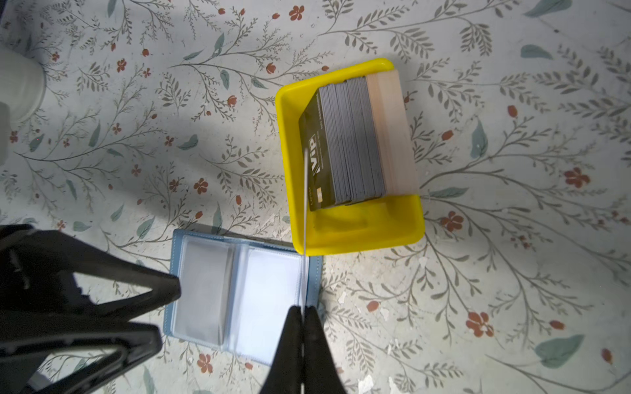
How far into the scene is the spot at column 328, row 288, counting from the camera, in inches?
8 inches
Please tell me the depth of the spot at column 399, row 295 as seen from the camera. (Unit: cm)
19 centimetres
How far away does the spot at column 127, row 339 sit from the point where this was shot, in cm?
10 centimetres
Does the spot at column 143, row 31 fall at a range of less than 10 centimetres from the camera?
No
